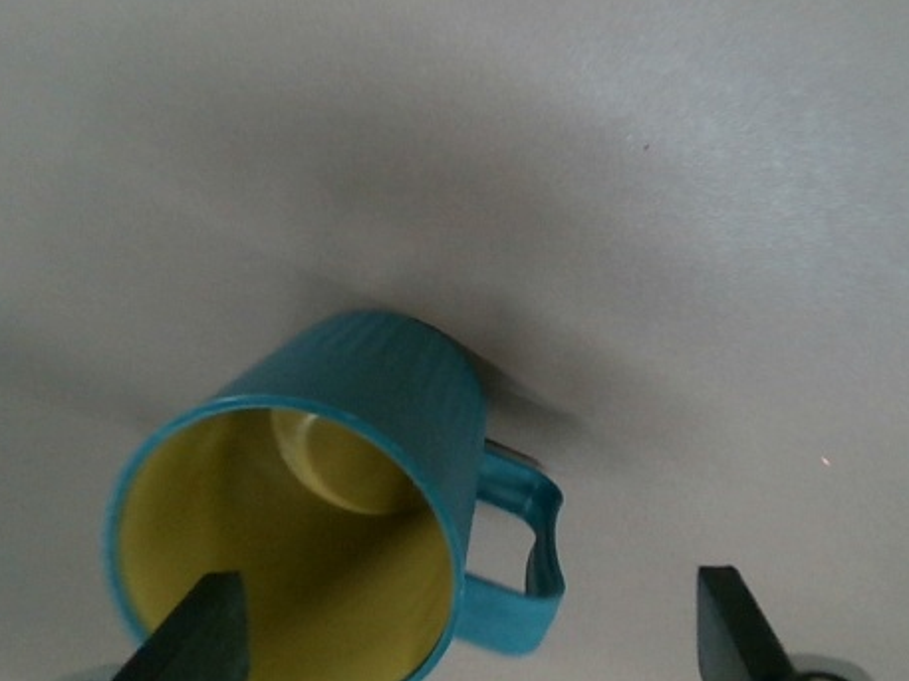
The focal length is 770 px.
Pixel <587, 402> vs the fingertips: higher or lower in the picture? Higher
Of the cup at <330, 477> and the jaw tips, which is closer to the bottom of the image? The jaw tips
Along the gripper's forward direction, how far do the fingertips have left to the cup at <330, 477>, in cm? 9.5 centimeters
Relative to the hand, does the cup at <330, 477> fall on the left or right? Left
